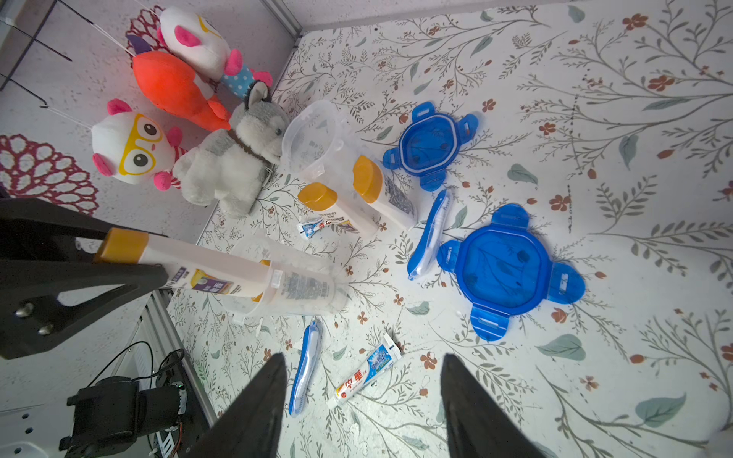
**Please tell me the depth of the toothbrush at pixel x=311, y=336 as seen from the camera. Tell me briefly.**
35.0 cm, roughly.

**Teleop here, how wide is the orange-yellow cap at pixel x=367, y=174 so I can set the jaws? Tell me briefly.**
Around 3.2 cm across.

